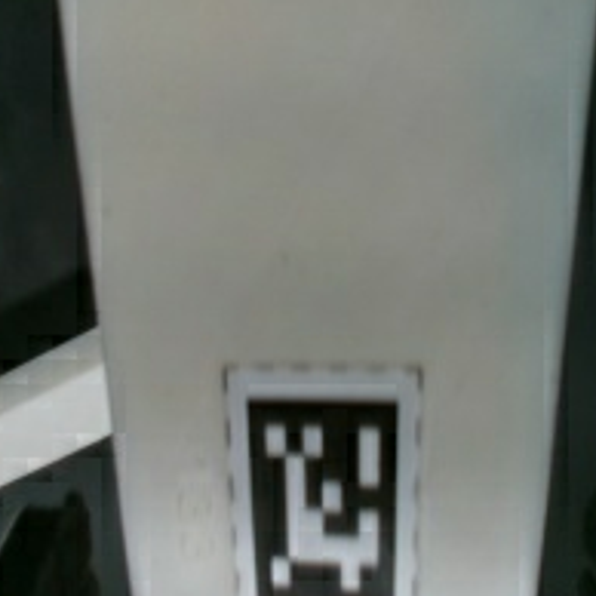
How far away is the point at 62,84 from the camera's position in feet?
0.736

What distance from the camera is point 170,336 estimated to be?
6.3 centimetres

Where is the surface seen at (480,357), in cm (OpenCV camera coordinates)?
(2.3, 0.4, 6.2)

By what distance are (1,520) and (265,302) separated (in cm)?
28.8

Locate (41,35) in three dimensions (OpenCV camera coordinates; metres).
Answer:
(-0.115, -0.067, 0.219)

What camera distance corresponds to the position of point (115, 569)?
0.292 meters

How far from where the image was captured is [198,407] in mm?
65

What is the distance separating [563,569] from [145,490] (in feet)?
0.973

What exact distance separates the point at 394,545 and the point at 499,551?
0.014m

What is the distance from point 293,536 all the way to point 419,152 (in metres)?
0.035

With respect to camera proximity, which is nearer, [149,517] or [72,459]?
[149,517]

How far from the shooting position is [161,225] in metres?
0.060

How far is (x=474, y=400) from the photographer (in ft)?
0.207

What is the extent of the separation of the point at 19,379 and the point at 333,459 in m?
0.232

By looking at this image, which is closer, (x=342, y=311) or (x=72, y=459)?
(x=342, y=311)

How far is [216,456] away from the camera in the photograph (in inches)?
2.64

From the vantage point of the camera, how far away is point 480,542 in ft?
0.223

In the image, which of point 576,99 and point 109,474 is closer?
point 576,99

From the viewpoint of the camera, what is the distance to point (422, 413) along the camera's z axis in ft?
0.209

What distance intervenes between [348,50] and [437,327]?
22mm

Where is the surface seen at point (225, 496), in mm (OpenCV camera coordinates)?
(-10, 16, 68)
